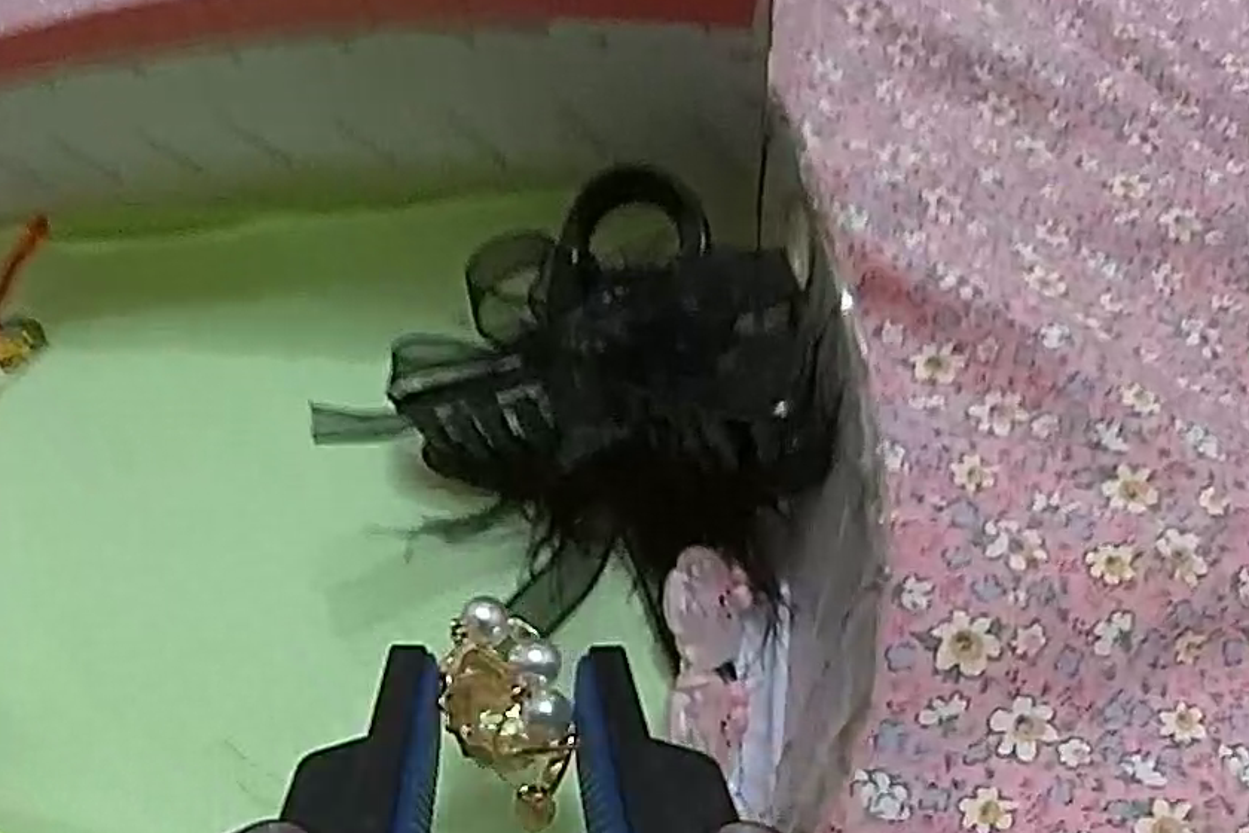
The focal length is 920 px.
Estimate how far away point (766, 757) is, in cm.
14.7
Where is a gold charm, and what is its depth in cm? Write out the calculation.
Location: (501, 671)
Edge pixels: (462, 751), (562, 671)
Size in pixels = √((562 - 462)² + (751 - 671)²) = 128 px
True size ≈ 1.7 cm
Distance = focal length · true size / size in pixels = 920 · 1.7 / 128 = 12.2 cm
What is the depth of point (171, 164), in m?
0.214
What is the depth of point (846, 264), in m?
0.203
